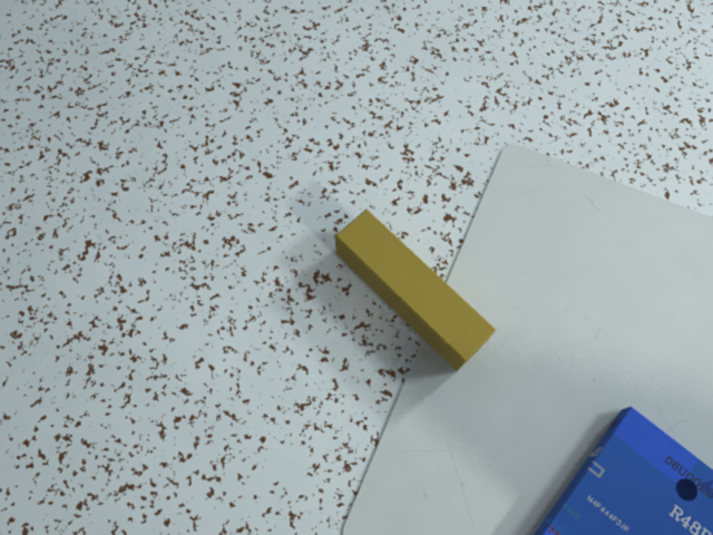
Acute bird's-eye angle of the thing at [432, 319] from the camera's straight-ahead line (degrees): 44 deg
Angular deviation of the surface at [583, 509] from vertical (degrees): 90 deg
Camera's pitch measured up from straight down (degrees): 21 deg
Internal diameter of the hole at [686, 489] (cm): 1 centimetre
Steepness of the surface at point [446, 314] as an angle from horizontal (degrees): 0 deg
